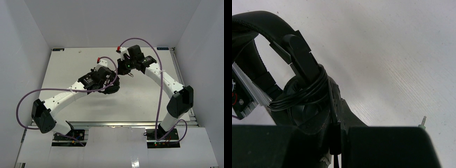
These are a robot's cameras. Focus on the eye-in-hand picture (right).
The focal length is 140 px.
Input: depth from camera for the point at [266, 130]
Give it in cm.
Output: 3.3 cm.
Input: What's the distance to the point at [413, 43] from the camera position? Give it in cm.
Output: 30.5 cm.
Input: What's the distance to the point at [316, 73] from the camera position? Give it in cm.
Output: 13.9 cm.
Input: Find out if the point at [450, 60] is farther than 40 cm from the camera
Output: No.
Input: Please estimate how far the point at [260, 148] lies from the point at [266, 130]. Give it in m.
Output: 0.004 m.
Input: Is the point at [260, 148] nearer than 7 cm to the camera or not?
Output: Yes.
